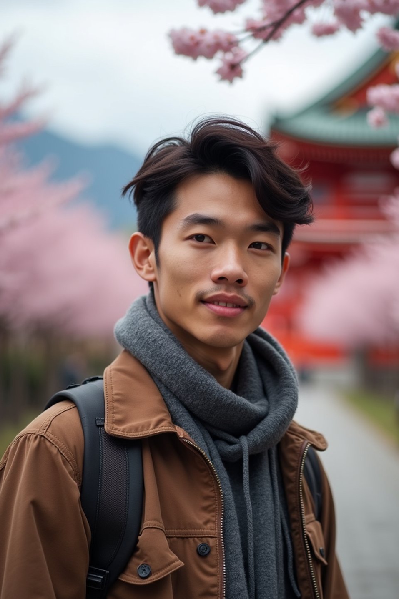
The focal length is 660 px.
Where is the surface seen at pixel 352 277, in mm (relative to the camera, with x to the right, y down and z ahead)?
(4750, -678, 20309)

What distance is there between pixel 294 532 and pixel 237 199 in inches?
36.8

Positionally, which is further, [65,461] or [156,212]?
[156,212]

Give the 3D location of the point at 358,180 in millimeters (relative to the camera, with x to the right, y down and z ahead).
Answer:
(6388, -4758, 26273)

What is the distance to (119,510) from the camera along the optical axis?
4.86 ft

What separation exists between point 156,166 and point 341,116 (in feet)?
87.4

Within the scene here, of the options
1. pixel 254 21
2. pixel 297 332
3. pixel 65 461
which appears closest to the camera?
pixel 65 461

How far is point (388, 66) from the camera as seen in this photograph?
1019 inches

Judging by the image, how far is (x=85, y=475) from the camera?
4.88 ft

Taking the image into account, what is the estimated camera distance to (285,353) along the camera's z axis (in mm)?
2111

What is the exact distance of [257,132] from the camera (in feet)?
6.08

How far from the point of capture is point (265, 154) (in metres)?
1.79

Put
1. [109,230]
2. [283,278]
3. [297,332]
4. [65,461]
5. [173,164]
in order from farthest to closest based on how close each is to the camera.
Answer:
1. [297,332]
2. [109,230]
3. [283,278]
4. [173,164]
5. [65,461]

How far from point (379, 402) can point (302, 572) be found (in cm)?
1817

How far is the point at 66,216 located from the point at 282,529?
51.6ft

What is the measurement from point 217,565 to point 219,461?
25cm

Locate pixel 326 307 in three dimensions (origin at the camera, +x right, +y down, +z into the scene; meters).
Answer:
(4.57, 0.29, 23.66)

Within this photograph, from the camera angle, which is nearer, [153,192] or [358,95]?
[153,192]

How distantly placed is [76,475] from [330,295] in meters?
22.3

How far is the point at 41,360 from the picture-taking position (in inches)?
815

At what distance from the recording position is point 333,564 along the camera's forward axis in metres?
2.02

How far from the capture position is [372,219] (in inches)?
1013
